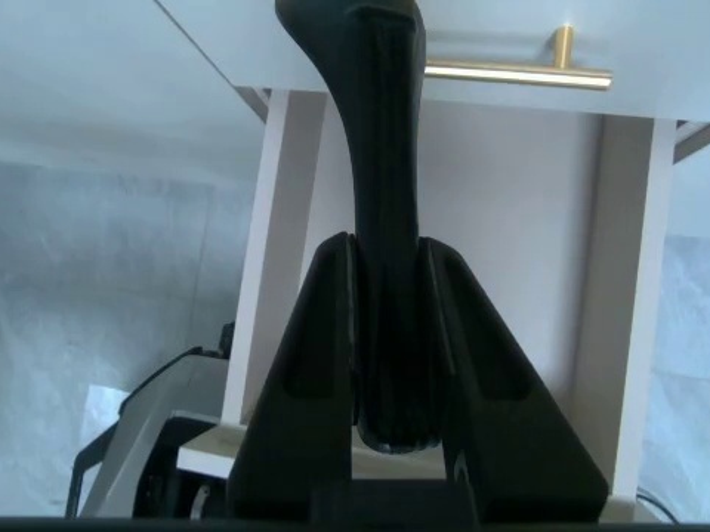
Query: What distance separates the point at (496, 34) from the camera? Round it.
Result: 12in
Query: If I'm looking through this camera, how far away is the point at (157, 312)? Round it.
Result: 40in
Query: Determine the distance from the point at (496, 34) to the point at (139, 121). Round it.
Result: 17in
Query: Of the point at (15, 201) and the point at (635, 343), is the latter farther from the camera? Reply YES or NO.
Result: NO
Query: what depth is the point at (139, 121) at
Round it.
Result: 22in
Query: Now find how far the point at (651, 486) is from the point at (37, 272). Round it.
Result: 51in
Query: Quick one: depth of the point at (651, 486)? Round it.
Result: 34in
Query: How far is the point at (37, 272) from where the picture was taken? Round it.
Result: 41in
